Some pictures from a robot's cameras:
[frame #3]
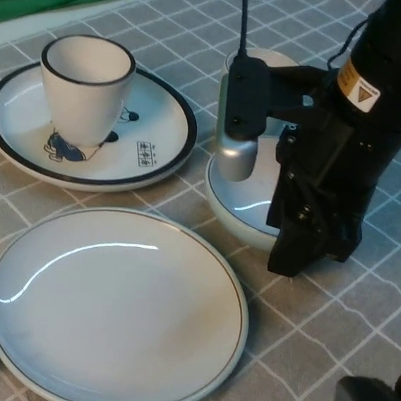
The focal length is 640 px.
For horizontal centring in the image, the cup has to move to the right.
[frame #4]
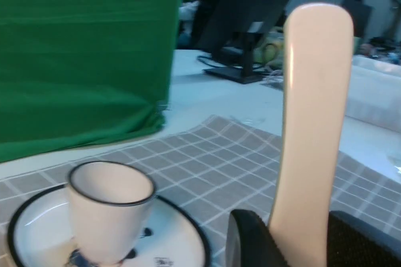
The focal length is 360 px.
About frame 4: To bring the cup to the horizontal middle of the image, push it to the right.
